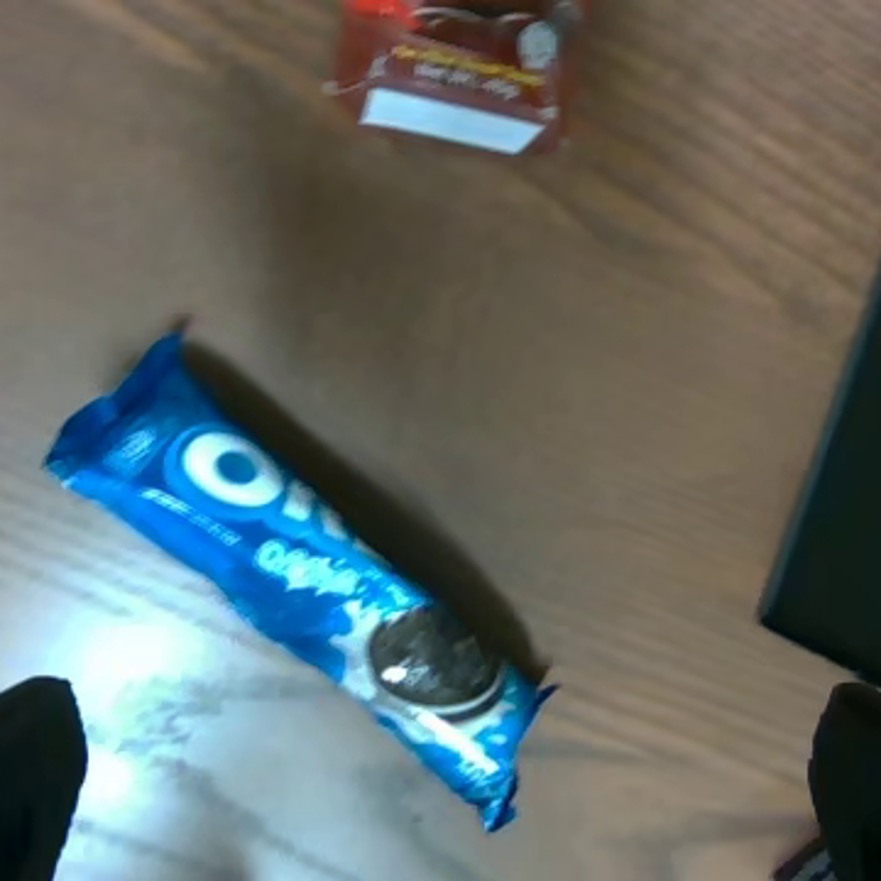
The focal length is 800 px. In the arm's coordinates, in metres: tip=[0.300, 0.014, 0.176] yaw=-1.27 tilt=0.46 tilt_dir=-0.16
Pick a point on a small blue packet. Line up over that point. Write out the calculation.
Small blue packet: at (150, 453)
Spot straight below the gripper: (333, 529)
Gap right in the picture ≈ -0.052 m
Gap up in the picture ≈ 0.022 m
Picture right, in the arm's axes = (cos(yaw), sin(yaw)) = (cos(-1.27), sin(-1.27)) = (0.296, -0.955)
Picture up, in the arm's axes = (-sin(yaw), cos(yaw)) = (0.955, 0.296)
Move = gap right × picture right + gap up × picture up = -0.052 × (0.296, -0.955) + 0.022 × (0.955, 0.296) = (0.006, 0.056) m
New position = tip + move = (0.300, 0.014) + (0.006, 0.056) = (0.306, 0.070) m
Length of the move = √(0.006² + 0.056²) = 0.056 m
Already lined up (within 0.02 m)? 0.056 ≥ 0.02, so no
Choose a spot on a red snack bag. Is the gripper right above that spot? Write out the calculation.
Red snack bag: at (453, 69)
Spot straight below the gripper: (333, 529)
Gap right in the picture ≈ 0.035 m
Gap up in the picture ≈ 0.136 m
Picture right, in the arm's axes = (cos(yaw), sin(yaw)) = (cos(-1.27), sin(-1.27)) = (0.296, -0.955)
Picture up, in the arm's axes = (-sin(yaw), cos(yaw)) = (0.955, 0.296)
Move = gap right × picture right + gap up × picture up = 0.035 × (0.296, -0.955) + 0.136 × (0.955, 0.296) = (0.140, 0.007) m
New position = tip + move = (0.300, 0.014) + (0.140, 0.007) = (0.440, 0.021) m
Length of the move = √(0.140² + 0.007²) = 0.140 m
Lined up (within 0.02 m)? 0.140 ≥ 0.02, so no
